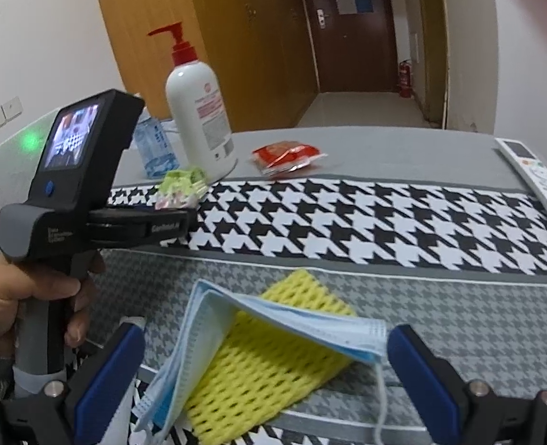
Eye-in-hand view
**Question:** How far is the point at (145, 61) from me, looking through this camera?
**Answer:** approximately 129.5 cm

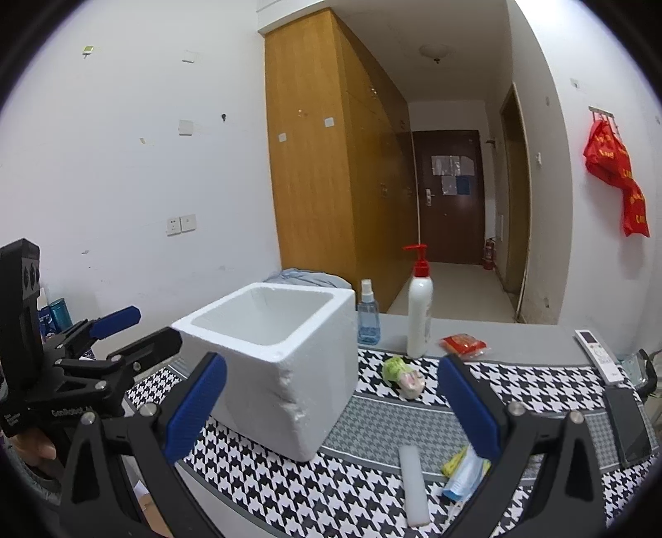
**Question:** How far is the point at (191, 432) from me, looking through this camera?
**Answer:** approximately 6.9 cm

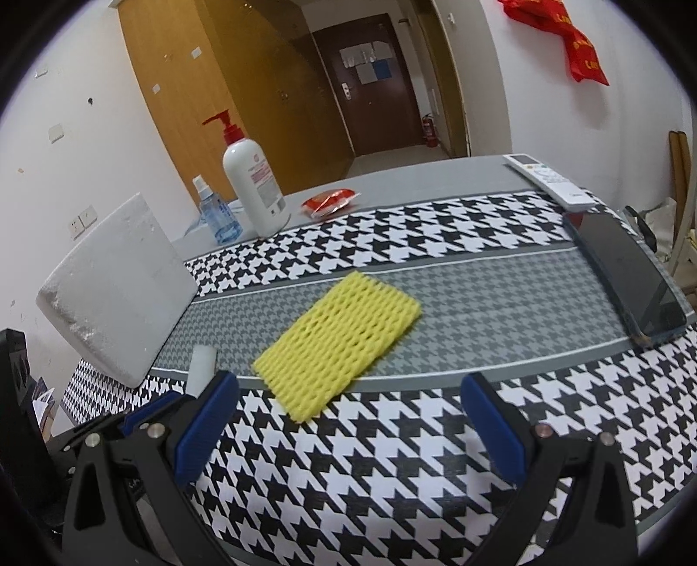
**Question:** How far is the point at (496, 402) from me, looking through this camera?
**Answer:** approximately 8.0 cm

